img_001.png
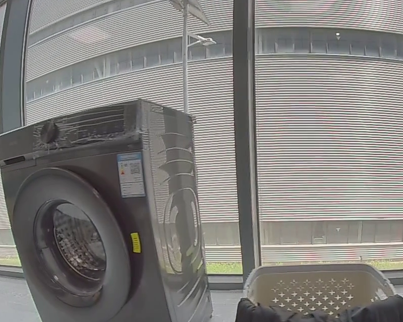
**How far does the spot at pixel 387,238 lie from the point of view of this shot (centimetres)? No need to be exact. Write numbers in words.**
One hundred five centimetres

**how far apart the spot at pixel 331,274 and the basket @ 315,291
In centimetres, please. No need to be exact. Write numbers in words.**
Eight centimetres

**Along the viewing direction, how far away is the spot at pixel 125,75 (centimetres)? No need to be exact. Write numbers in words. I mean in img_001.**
One hundred forty-three centimetres

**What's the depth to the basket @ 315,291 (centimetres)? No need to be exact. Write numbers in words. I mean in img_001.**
Sixty-seven centimetres

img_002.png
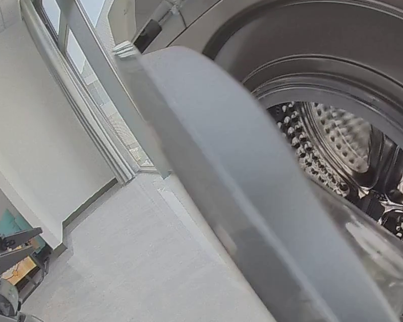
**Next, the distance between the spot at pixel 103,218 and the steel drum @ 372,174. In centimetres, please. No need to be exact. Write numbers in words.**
Two hundred seventy-seven centimetres

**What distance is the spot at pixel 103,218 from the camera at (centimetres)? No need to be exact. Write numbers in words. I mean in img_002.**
Two hundred eighty-two centimetres

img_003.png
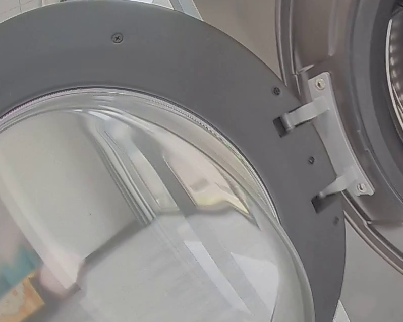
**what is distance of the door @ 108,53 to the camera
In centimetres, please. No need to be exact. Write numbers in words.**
Eighteen centimetres

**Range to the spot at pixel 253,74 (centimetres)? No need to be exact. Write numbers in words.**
Twenty-two centimetres

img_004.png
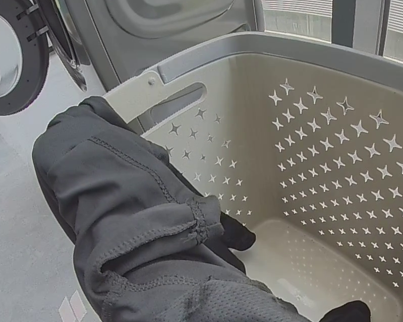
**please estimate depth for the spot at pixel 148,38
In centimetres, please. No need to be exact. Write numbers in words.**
Fifty-one centimetres

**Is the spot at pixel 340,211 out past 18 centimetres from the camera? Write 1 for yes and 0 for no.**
1

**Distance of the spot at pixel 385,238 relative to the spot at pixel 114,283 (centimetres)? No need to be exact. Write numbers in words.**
Thirty-two centimetres

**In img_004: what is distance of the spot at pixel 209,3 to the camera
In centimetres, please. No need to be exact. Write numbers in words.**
Fifty-four centimetres

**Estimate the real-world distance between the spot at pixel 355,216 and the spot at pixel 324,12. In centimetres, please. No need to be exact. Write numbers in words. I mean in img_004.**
Seventy-one centimetres

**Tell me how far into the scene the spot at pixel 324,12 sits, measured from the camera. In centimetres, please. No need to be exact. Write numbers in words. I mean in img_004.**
Seventy-three centimetres

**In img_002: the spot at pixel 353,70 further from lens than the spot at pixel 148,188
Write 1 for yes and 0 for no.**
0

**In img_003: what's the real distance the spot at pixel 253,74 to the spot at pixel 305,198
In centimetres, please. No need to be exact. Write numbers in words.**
Twelve centimetres

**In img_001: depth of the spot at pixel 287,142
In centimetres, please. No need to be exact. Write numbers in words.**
One hundred twenty centimetres

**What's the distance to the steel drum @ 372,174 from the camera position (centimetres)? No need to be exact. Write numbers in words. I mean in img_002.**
Fifty-one centimetres

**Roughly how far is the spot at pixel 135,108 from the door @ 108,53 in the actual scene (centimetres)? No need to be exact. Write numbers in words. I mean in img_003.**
Four centimetres

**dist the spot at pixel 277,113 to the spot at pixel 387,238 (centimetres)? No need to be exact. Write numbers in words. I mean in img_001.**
Eighty-four centimetres

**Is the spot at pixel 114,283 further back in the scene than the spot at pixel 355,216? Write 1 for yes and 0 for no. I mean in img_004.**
0

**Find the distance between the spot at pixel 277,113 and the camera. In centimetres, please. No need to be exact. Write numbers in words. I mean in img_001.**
One hundred twenty-one centimetres

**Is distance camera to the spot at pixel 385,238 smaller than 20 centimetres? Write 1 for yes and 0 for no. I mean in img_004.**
0

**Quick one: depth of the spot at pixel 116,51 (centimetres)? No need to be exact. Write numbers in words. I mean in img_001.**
One hundred forty-four centimetres

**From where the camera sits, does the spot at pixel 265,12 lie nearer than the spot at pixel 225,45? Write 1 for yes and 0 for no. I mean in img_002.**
1

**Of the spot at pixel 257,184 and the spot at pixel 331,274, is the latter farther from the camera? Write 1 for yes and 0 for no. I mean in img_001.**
0

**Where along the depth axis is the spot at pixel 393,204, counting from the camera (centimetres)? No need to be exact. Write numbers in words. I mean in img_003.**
Twenty centimetres

